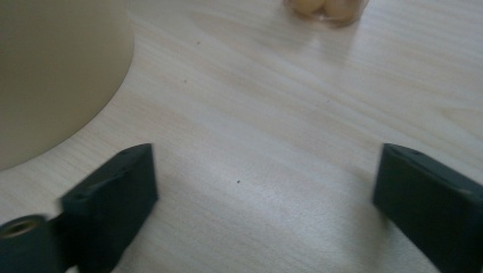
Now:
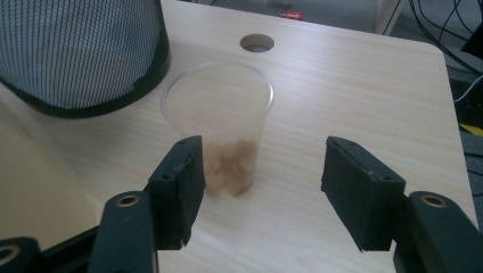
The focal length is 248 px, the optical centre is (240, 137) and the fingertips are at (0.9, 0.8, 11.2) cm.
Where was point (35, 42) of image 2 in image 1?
out of view
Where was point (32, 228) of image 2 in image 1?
out of view
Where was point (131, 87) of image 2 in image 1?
out of view
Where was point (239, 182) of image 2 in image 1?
[348, 7]
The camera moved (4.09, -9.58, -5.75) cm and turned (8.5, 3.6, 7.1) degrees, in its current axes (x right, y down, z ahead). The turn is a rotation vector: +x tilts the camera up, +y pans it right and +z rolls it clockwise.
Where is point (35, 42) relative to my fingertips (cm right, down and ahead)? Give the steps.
Same point in image 1: out of view, so can't triangulate
Depth by eye ≈ 19.8 cm
Right of the camera = (x - centre x) * depth / focal length = (35 - 240) * 19.8 / 248 = -16.4 cm
Down from the camera = (y - centre y) * depth / focal length = (42 - 137) * 19.8 / 248 = -7.6 cm
From the fingertips = (right, down, depth) - fingertips = (-16.4, -7.6, 19.8) - (0.9, 0.8, 11.2) = (-17.3, -8.4, 8.6) cm
Between the fingers? no
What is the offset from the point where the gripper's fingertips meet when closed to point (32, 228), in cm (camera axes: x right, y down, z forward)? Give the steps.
Same point in image 1: out of view, so can't triangulate
Depth by eye ≈ 13.8 cm
Right of the camera = (x - centre x) * depth / focal length = (32 - 240) * 13.8 / 248 = -11.6 cm
Down from the camera = (y - centre y) * depth / focal length = (228 - 137) * 13.8 / 248 = 5.1 cm
From the fingertips = (right, down, depth) - fingertips = (-11.6, 5.1, 13.8) - (0.9, 0.8, 11.2) = (-12.5, 4.3, 2.6) cm
Between the fingers? no
